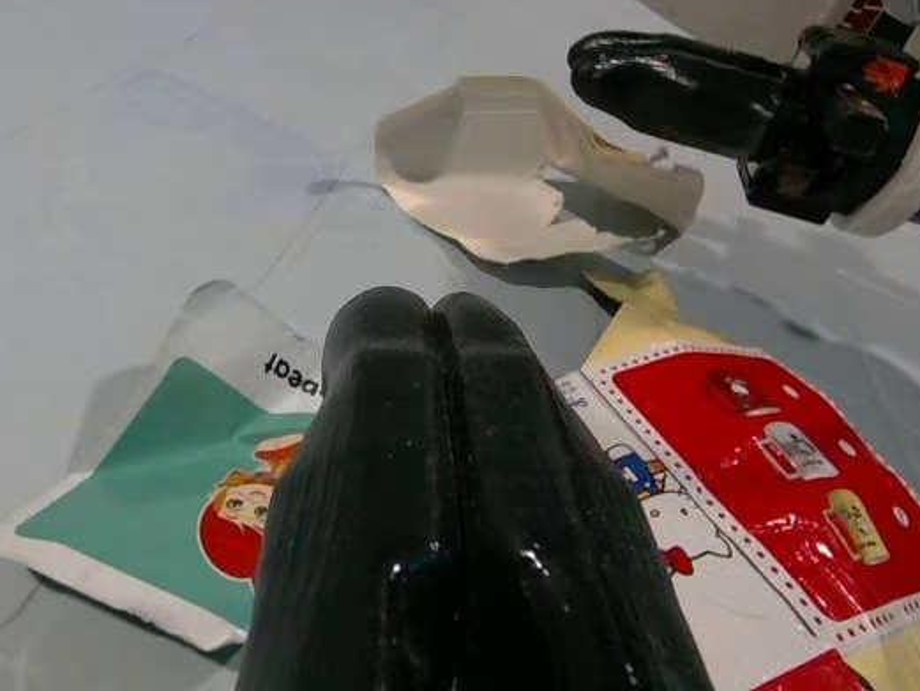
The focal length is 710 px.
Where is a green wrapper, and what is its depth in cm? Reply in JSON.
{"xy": [165, 495], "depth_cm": 14.5}
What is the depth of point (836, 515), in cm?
18.3
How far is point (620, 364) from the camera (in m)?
0.217
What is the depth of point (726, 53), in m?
0.235
